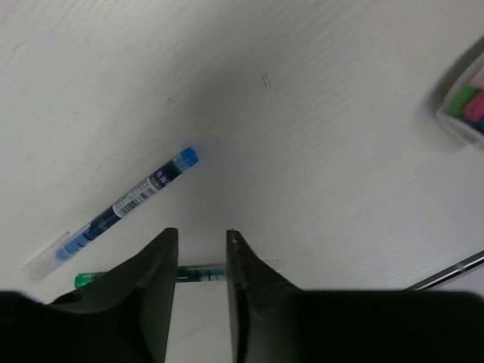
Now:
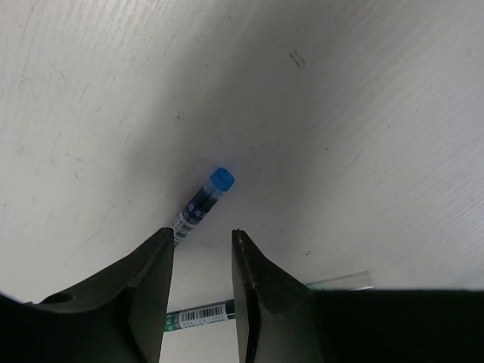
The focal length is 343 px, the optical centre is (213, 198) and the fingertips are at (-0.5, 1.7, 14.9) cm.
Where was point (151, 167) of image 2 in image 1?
[134, 136]
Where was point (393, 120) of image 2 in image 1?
[319, 143]
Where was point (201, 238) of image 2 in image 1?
[158, 203]
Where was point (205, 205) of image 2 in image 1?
[171, 175]
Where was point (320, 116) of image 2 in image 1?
[272, 126]
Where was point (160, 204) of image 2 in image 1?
[132, 168]
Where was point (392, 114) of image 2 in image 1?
[319, 138]
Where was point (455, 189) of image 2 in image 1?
[349, 204]
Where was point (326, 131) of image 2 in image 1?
[274, 139]
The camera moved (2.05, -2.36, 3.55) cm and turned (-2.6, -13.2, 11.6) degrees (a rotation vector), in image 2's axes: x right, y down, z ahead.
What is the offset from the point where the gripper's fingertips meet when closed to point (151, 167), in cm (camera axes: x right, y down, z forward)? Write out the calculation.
Same point in image 1: (134, 136)
Lens distortion: small
Corrected for the turn = (134, 136) rotated by (2.6, 13.2, -11.6) degrees = (201, 131)
Disparity in x = 201 - 151 = 50 px
Pixels from centre = 201 - 213 = -12 px
Depth = (focal length · move right - pixels from centre · move ahead) / disparity = (343 · 2.05 - (-12) · 3.55) / 50 = (703.15 - (-42.6)) / 50 = 745.75 / 50 = 14.9 cm
Right of the camera = (x - centre x) · depth / focal length = (151 - 213) · 14.9 / 343 = -2.7 cm
Down from the camera = (y - centre y) · depth / focal length = (167 - 198) · 14.9 / 343 = -1.3 cm
Offset = (right, down, depth) - fingertips = (-2.7, -1.3, 14.9) - (-0.5, 1.7, 14.9) = (-2.2, -3.0, 0.0) cm
Would the fingertips close on that exact spot? no
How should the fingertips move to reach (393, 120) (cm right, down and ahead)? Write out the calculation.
Same point in image 1: (319, 143)
Lens distortion: small
Corrected for the turn = (319, 143) rotated by (2.6, 13.2, -11.6) degrees = (398, 89)
Disparity in y = 89 - 120 = -31 px
Pixels from centre = 89 - 198 = -109 px
Depth = (focal length · move down - pixels from centre · move ahead) / disparity = (343 · (-2.36) - (-109) · 3.55) / (-31) = (-809.48 - (-386.95)) / (-31) = -422.53 / (-31) = 13.6 cm
Right of the camera = (x - centre x) · depth / focal length = (393 - 213) · 13.6 / 343 = 7.1 cm
Down from the camera = (y - centre y) · depth / focal length = (120 - 198) · 13.6 / 343 = -3.1 cm
Offset = (right, down, depth) - fingertips = (7.1, -3.1, 13.6) - (-0.5, 1.7, 14.9) = (7.6, -4.8, -1.3) cm
Would the fingertips close on that exact spot? no
